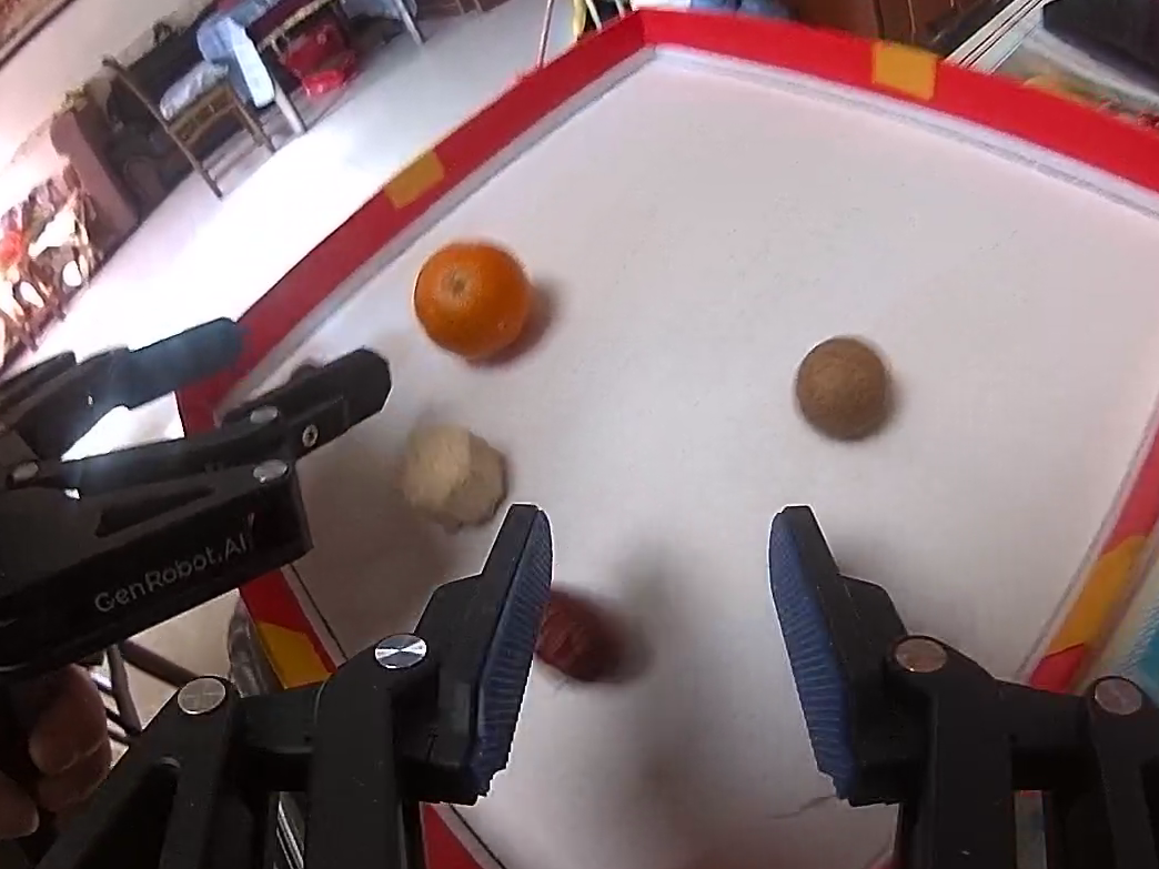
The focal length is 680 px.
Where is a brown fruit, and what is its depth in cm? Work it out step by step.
Location: (845, 385)
Endpoints: (842, 337), (842, 438)
Size in the image = 438 - 337 = 101 px
Physical size: about 2.3 cm
Distance = focal length * physical size / size in the image = 680 * 2.3 / 101 = 15.5 cm
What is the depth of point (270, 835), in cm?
5.6
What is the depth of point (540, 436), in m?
0.184
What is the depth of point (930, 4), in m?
1.275
